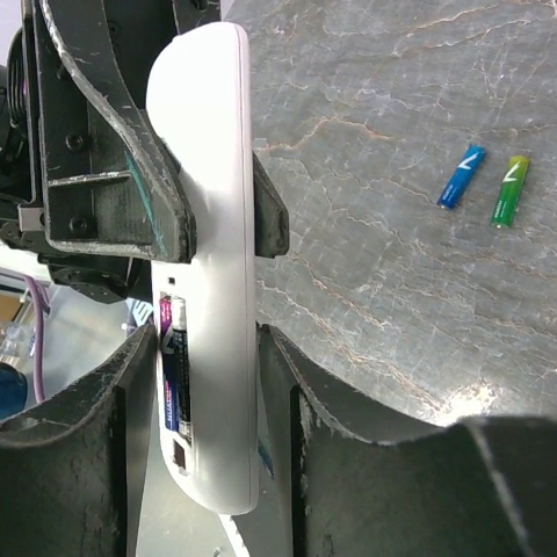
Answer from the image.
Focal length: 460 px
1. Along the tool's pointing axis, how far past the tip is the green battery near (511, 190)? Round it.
12 cm
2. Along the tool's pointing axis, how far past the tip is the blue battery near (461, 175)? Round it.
15 cm
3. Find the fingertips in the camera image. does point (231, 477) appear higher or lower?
lower
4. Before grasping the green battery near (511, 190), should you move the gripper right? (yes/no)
yes
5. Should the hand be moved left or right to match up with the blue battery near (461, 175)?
right
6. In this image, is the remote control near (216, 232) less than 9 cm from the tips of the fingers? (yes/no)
yes
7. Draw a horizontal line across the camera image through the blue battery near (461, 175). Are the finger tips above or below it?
below
